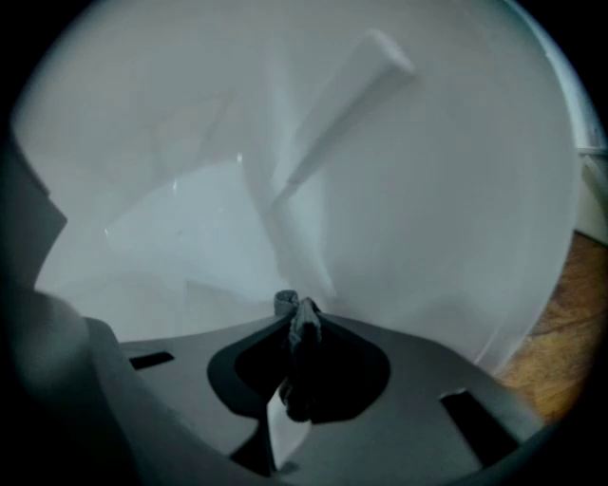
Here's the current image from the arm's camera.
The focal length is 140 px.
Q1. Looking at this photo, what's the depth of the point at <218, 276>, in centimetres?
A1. roughly 13.1 cm

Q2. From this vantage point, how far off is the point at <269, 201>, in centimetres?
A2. roughly 13.9 cm

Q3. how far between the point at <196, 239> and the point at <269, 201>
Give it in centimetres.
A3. roughly 8.2 cm

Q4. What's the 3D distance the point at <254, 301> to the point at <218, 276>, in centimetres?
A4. roughly 4.6 cm

